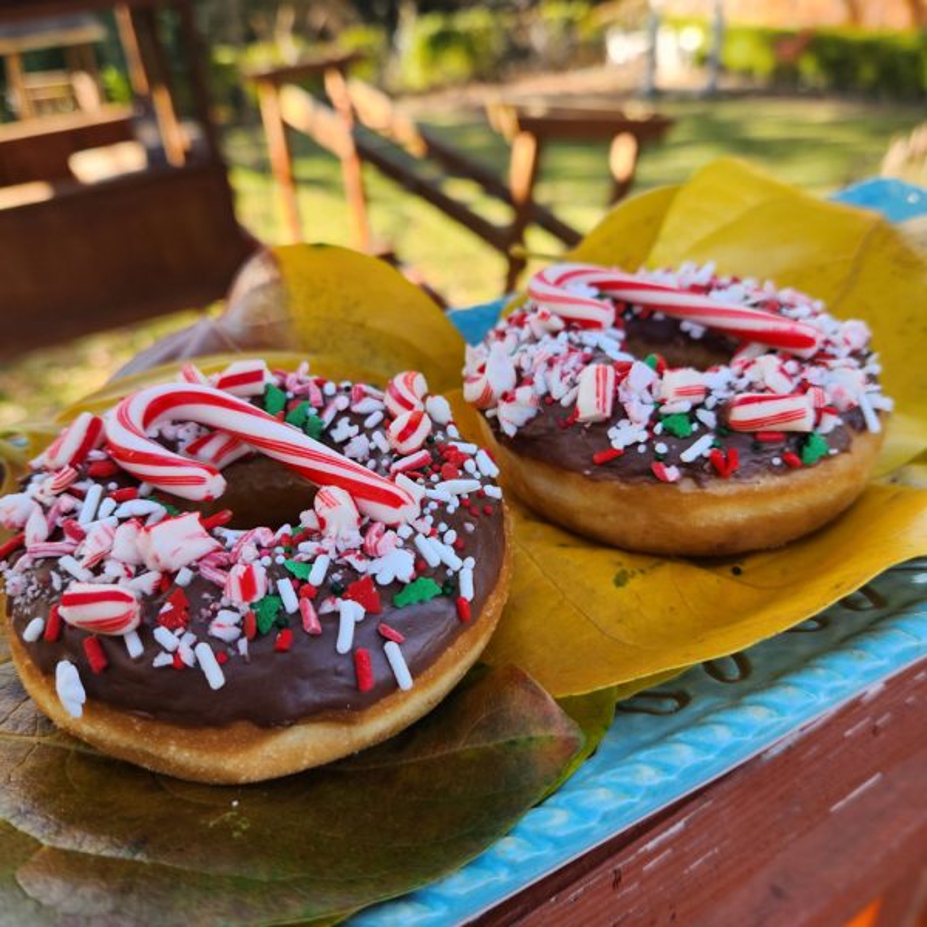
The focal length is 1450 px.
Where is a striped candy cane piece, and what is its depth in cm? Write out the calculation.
Position in the image: (246, 430)
Edges: (107, 417), (416, 504)
Size in pixels = sqrt((416 - 107)^2 + (504 - 417)^2) = 321 px
True size: about 6.0 cm
Distance = focal length * true size / size in pixels = 1450 * 6.0 / 321 = 27.1 cm
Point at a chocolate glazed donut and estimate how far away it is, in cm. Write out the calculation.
Position in the image: (677, 407)
Edges: (467, 382), (881, 434)
Size in pixels = sqrt((881 - 467)^2 + (434 - 382)^2) = 417 px
True size: about 8.5 cm
Distance = focal length * true size / size in pixels = 1450 * 8.5 / 417 = 29.6 cm
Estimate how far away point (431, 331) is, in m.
0.36
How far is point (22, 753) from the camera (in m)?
0.26
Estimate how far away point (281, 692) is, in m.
0.24
